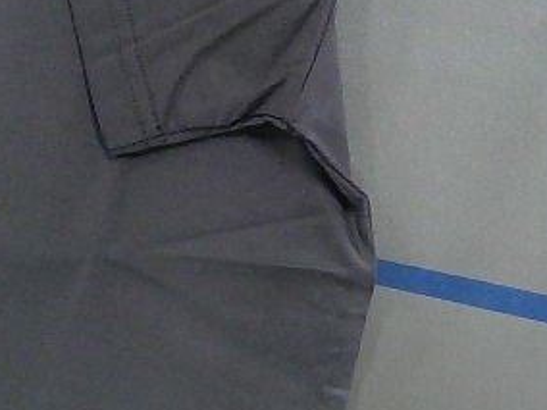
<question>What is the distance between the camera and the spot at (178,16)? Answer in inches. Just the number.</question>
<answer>13</answer>
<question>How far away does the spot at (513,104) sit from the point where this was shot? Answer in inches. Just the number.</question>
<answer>13</answer>
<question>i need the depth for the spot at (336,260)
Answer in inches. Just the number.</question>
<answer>13</answer>
